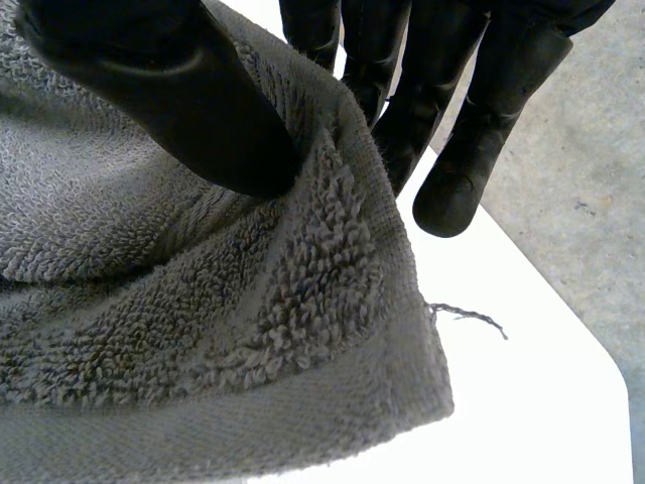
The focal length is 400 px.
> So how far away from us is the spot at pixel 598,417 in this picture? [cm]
48.7 cm
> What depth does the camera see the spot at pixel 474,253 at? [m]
0.543 m
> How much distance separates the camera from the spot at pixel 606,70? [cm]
50.0 cm
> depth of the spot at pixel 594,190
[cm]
54.5 cm
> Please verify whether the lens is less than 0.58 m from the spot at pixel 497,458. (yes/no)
yes
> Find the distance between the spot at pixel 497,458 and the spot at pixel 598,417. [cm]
20.9 cm
